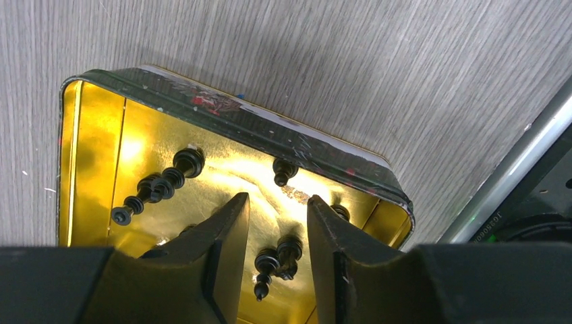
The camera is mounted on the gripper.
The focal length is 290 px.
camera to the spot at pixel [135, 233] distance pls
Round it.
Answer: 22 centimetres
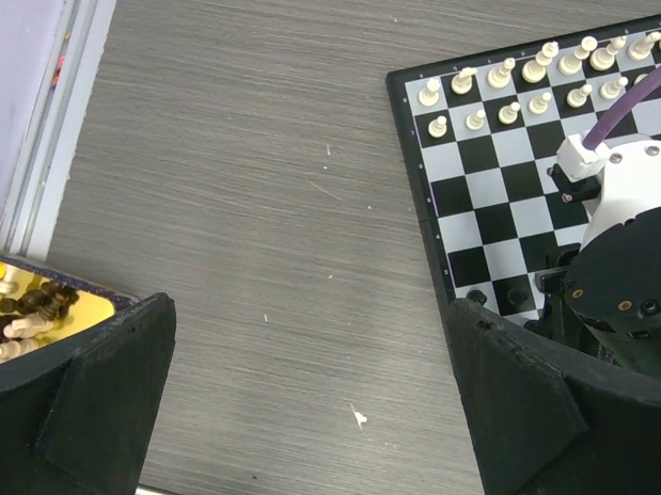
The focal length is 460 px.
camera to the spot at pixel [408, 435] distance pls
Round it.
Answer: 40 centimetres
